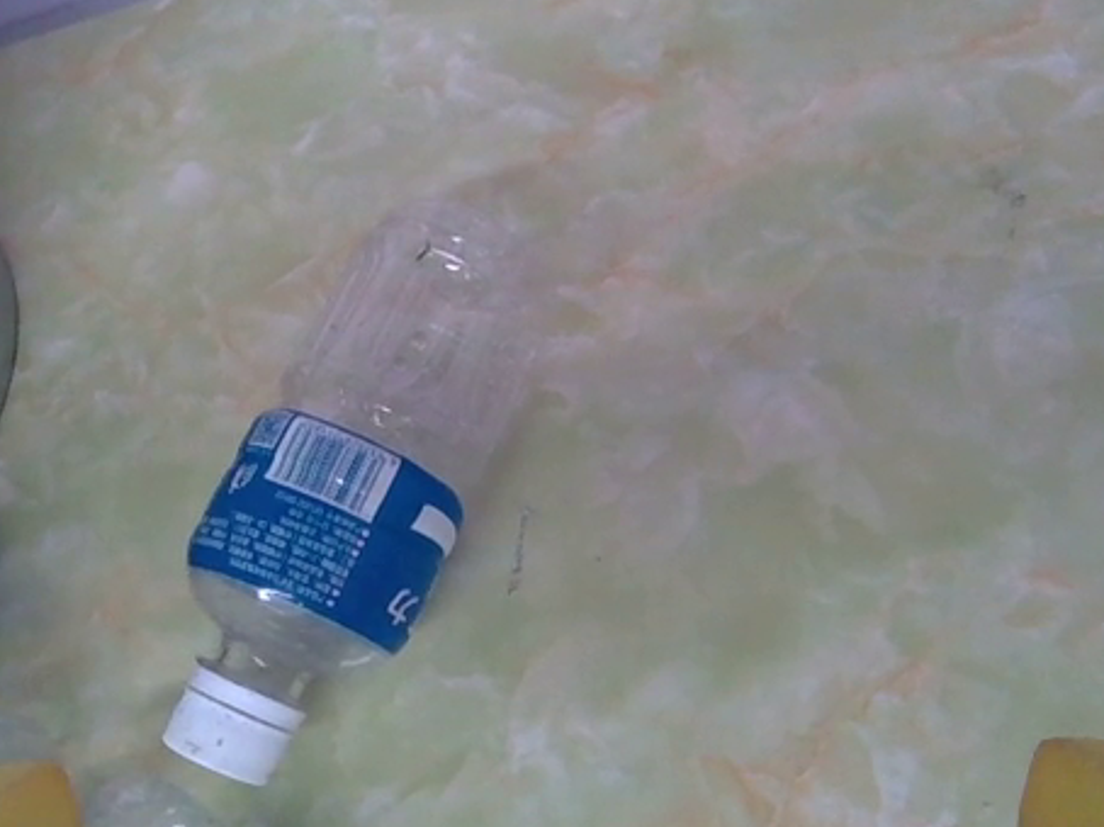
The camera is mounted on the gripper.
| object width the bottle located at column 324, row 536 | 6.0 cm |
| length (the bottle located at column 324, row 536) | 16.2 cm |
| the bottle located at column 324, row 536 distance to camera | 23.1 cm |
